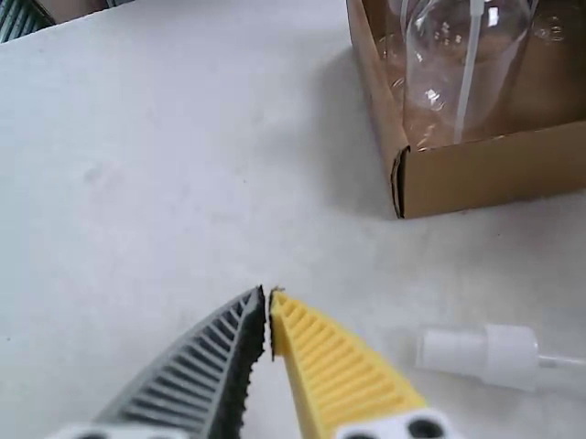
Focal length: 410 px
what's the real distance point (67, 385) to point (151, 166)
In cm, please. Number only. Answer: 16.4
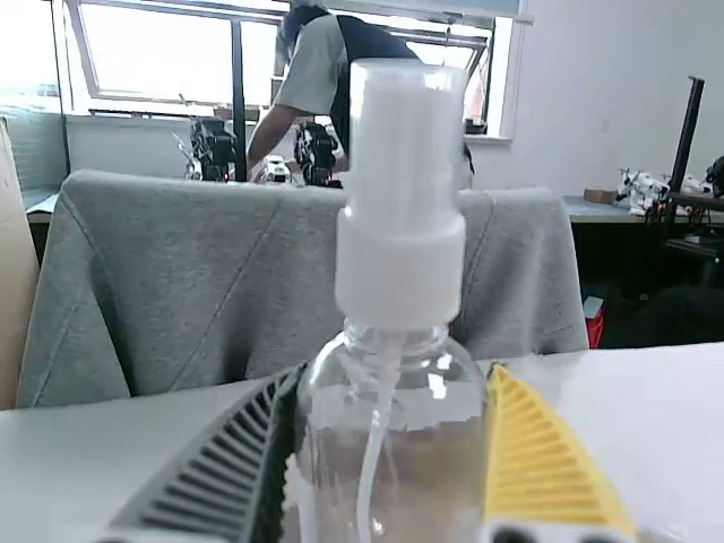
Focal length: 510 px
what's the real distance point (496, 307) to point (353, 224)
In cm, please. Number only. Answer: 50.2
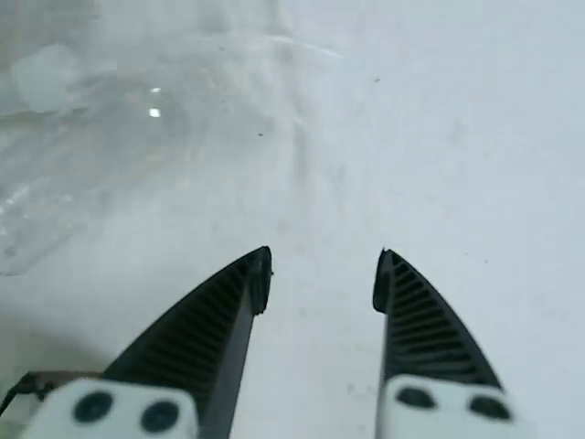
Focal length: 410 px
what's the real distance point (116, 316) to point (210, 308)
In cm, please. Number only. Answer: 12.7
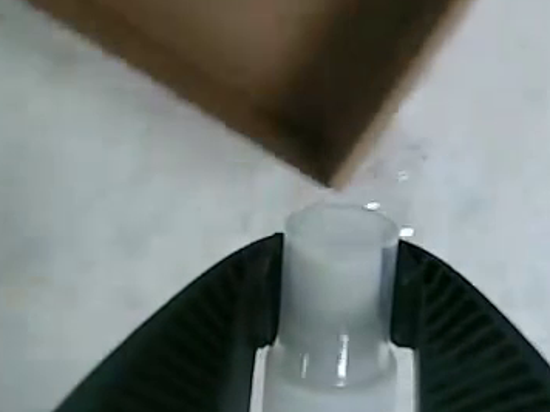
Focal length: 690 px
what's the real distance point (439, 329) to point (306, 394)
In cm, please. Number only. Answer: 3.8
